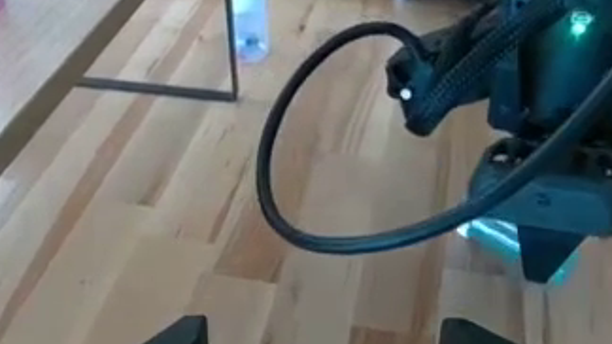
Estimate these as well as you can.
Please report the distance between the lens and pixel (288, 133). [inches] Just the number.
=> 17.2
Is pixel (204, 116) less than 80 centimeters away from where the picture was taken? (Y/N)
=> Y
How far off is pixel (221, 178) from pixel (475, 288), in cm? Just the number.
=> 17.3
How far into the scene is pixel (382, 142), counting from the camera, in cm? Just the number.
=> 42.7
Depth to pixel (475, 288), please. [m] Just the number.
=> 0.331
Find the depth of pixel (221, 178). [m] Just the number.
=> 0.401
